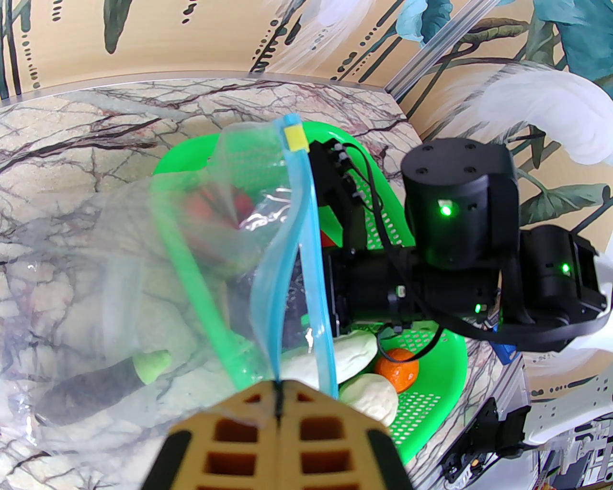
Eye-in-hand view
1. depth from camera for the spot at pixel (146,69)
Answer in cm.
41.3 cm
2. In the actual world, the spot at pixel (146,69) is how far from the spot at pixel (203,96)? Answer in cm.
11.1 cm
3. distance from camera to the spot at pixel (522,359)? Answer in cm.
56.6 cm
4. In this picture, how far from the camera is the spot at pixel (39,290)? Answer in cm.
24.2 cm
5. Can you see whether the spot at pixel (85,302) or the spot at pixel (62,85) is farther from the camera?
The spot at pixel (62,85)
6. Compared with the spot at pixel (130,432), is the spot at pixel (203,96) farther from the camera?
Yes
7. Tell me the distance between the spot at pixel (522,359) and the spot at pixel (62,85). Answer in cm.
109.0 cm
